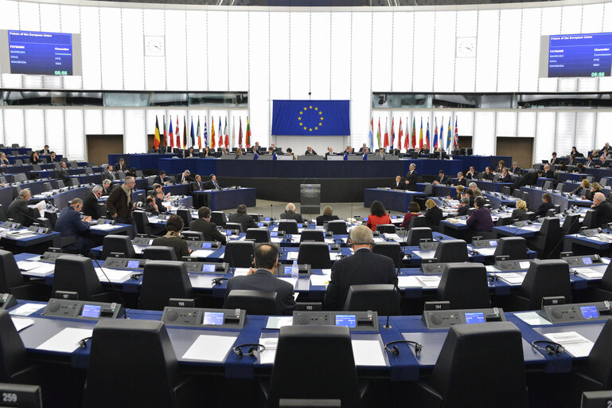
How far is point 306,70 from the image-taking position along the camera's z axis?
25125 millimetres

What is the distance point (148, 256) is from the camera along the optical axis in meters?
5.53

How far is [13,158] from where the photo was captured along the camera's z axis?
19.8 metres

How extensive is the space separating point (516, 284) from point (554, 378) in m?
1.67

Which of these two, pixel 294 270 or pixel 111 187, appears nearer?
pixel 294 270

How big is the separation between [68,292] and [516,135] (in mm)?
24870

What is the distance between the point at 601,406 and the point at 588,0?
26.1 m

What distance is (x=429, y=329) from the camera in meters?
3.57

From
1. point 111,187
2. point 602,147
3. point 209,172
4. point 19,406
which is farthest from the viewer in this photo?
point 602,147

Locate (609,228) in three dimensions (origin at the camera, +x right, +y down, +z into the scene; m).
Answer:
(5.06, 0.41, 8.36)

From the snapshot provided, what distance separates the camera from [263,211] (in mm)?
15859

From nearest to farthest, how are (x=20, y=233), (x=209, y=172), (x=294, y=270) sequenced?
(x=294, y=270) < (x=20, y=233) < (x=209, y=172)

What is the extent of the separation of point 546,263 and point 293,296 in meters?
2.38

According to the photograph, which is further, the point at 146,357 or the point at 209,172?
the point at 209,172

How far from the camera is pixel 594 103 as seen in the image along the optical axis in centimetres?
2416

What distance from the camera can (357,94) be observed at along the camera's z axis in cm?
2527

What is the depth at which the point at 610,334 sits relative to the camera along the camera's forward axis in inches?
112

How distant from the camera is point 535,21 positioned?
77.7 ft

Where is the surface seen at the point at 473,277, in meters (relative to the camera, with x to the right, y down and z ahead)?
(1.49, 0.65, 4.46)

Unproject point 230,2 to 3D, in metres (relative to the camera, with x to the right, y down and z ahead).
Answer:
(-3.81, -10.12, 25.22)

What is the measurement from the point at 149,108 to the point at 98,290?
74.0 feet

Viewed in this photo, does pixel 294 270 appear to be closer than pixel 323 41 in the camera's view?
Yes

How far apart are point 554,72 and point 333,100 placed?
10012mm
